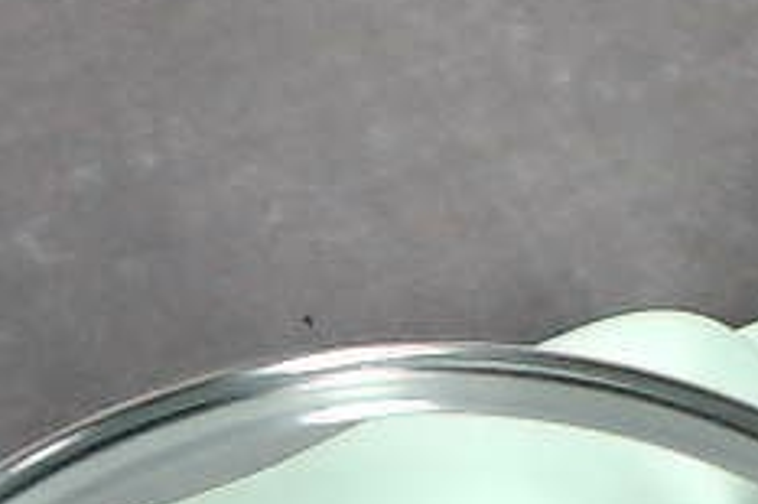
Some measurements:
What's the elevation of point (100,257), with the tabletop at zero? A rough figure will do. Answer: Approximately 0cm
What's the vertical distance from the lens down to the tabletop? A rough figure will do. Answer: Approximately 34cm
